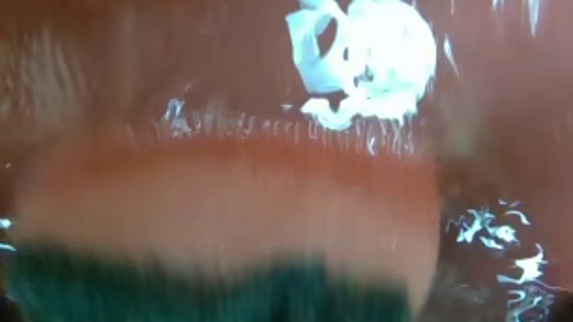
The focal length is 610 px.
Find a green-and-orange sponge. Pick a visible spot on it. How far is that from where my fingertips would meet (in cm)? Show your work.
Where the fingertips would meet: pixel (271, 317), depth ≈ 9.5 cm
Green-and-orange sponge: pixel (221, 255), depth ≈ 7.5 cm
Forward = object depth − fingertip depth = 7.5 − 9.5 = -2.0 cm
Right of the fingertips ≈ -0.6 cm
Down from the fingertips ≈ -1.5 cm
Straight-line distance = √(forward² + right² + down²) = √((-2.0)² + (-0.6)² + (-1.5)²) = 2.6 cm
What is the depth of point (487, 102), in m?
0.075
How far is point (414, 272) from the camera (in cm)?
7.9
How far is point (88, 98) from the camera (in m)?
0.073
